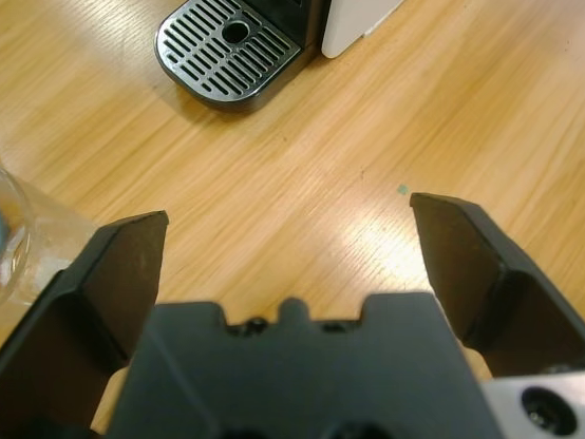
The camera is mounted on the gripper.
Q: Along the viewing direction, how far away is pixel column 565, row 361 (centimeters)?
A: 6.0 cm
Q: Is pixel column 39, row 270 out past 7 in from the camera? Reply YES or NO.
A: NO
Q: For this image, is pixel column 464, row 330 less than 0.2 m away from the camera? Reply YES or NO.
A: YES
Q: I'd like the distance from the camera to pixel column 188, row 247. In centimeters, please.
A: 20.4 cm
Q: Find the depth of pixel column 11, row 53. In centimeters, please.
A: 22.8 cm
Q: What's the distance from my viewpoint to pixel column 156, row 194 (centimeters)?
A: 21.2 cm
